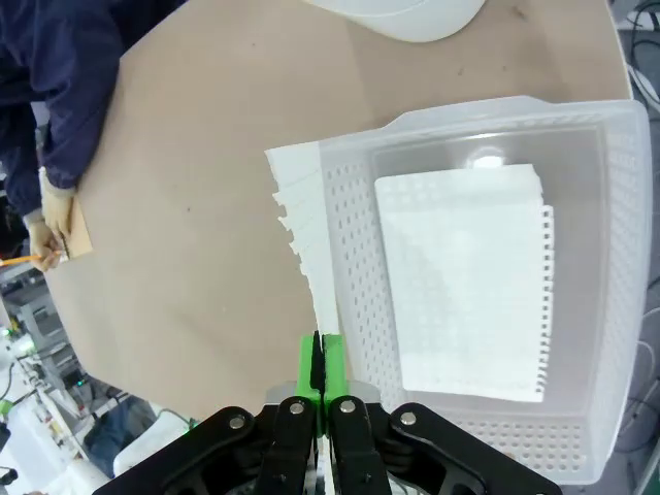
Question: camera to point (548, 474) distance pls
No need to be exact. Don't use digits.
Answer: Nine inches

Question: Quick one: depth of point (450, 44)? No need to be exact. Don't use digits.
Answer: Nine inches

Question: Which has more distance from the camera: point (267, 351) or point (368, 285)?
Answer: Point (267, 351)

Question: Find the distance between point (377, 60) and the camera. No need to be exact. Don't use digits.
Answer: Eleven inches

